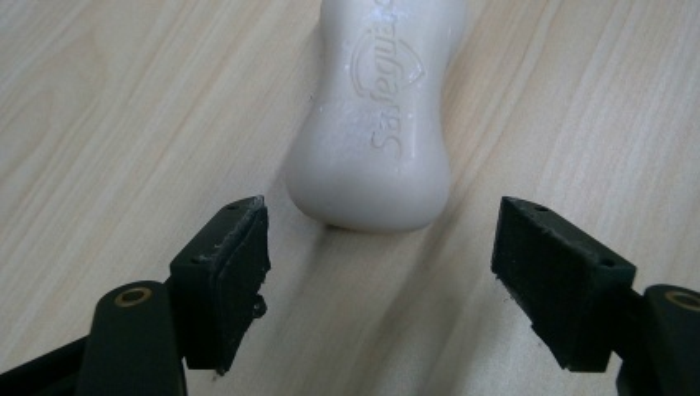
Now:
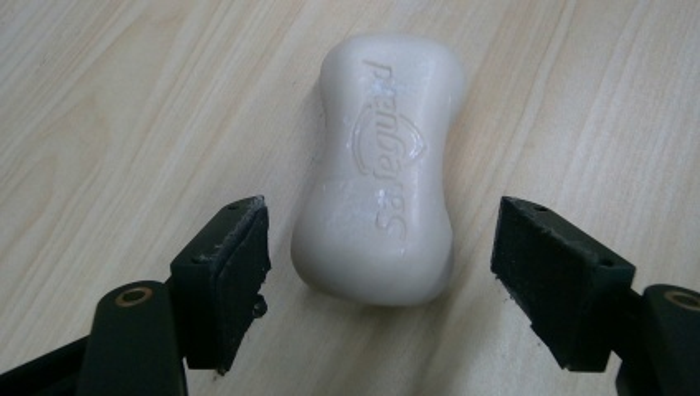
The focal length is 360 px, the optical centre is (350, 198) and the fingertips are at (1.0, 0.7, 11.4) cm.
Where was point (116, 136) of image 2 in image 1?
[114, 72]
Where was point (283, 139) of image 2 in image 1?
[281, 78]
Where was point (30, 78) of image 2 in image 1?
[28, 12]
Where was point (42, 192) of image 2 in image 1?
[38, 126]
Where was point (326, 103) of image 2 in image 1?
[325, 35]
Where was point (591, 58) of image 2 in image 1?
[597, 4]
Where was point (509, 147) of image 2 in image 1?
[509, 90]
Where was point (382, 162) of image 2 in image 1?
[380, 84]
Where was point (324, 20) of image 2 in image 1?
out of view
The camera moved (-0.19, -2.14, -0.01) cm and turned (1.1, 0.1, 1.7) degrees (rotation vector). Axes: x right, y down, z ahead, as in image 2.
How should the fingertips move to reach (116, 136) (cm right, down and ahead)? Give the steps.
In image 1: (114, 72)
Lens distortion: small
Without the rotation = (114, 72) rotated by (-1.1, -0.1, -1.7) degrees = (111, 87)
Disparity in y = 87 − 136 = -49 px
Pixels from centre = 87 − 198 = -111 px
Depth = (focal length × move down − pixels from centre × move ahead) / disparity = (360 × (-2.14) − (-111) × (-0.01)) / (-49) = (-770.4 − 1.11) / (-49) = -771.51 / (-49) = 15.7 cm
Right of the camera = (x − centre x) × depth / focal length = (116 − 350) × 15.7 / 360 = -10.2 cm
Down from the camera = (y − centre y) × depth / focal length = (136 − 198) × 15.7 / 360 = -2.7 cm
Offset = (right, down, depth) − fingertips = (-10.2, -2.7, 15.7) − (1.0, 0.7, 11.4) = (-11.2, -3.4, 4.3) cm
Between the fingers? no
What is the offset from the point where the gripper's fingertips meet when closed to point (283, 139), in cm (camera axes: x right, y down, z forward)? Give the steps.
In image 1: (281, 78)
Lens distortion: small
Without the rotation = (281, 78) rotated by (-1.1, -0.1, -1.7) degrees = (277, 88)
Disparity in y = 88 − 139 = -51 px
Pixels from centre = 88 − 198 = -110 px
Depth = (focal length × move down − pixels from centre × move ahead) / disparity = (360 × (-2.14) − (-110) × (-0.01)) / (-51) = (-770.4 − 1.1) / (-51) = -771.5 / (-51) = 15.1 cm
Right of the camera = (x − centre x) × depth / focal length = (283 − 350) × 15.1 / 360 = -2.8 cm
Down from the camera = (y − centre y) × depth / focal length = (139 − 198) × 15.1 / 360 = -2.5 cm
Offset = (right, down, depth) − fingertips = (-2.8, -2.5, 15.1) − (1.0, 0.7, 11.4) = (-3.8, -3.2, 3.7) cm
Between the fingers? no
